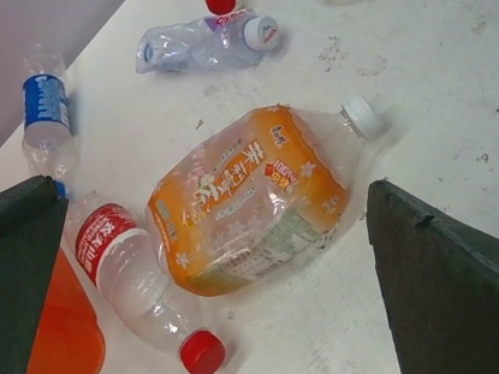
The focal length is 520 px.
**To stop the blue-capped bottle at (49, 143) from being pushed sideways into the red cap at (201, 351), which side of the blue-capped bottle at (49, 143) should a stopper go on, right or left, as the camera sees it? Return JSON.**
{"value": "right"}

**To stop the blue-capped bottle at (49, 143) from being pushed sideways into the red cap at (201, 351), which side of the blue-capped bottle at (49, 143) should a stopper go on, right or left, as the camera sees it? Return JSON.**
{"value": "right"}

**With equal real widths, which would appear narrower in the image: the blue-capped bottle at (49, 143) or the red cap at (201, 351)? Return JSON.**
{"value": "the blue-capped bottle"}

